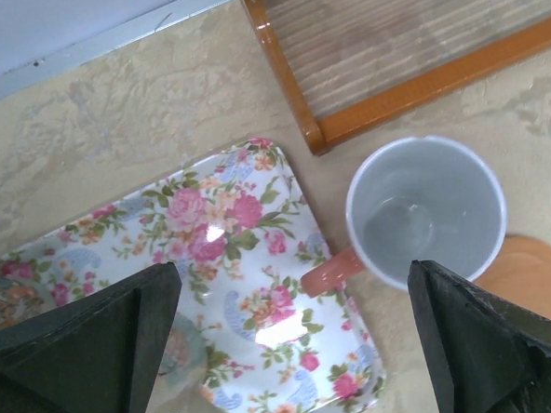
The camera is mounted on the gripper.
The surface at (356, 80) has a depth from the camera of 31.6 centimetres.
The surface at (514, 316) sits 8.5 centimetres from the camera.
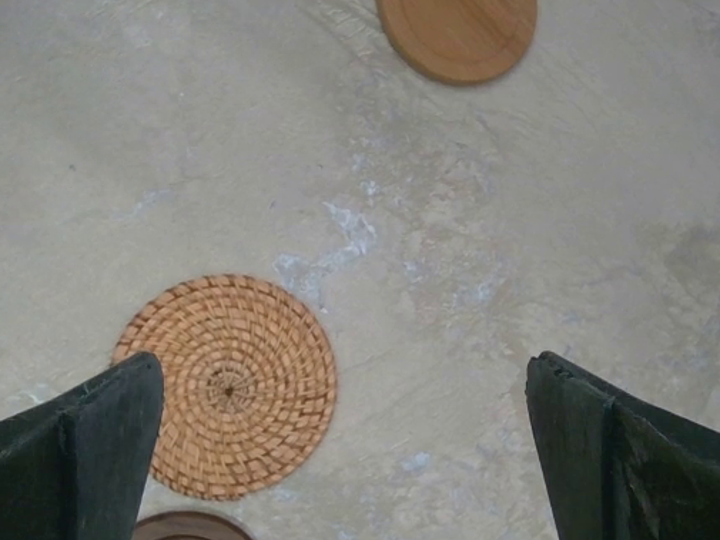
The surface at (325, 110) has a depth from the camera of 31.6 centimetres.
The surface at (248, 254) sits 30.3 centimetres from the camera.
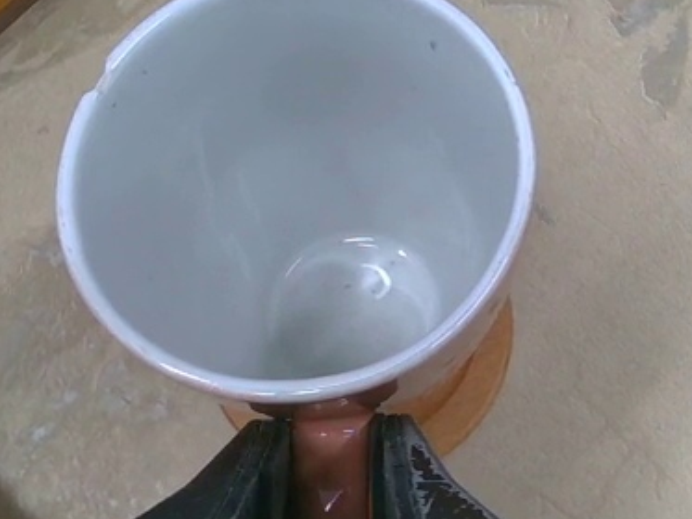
The surface at (670, 188) has a depth from the camera of 23.9 centimetres.
The surface at (134, 321) sits 13.6 centimetres from the camera.
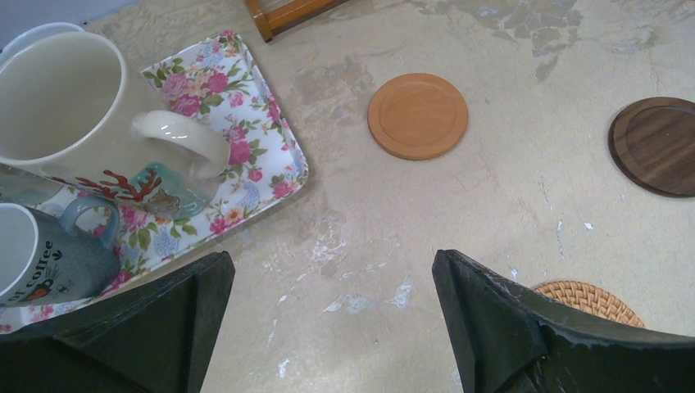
The surface at (491, 235) has a depth from the camera of 28.1 centimetres.
The surface at (142, 180) sits 23.7 centimetres from the camera.
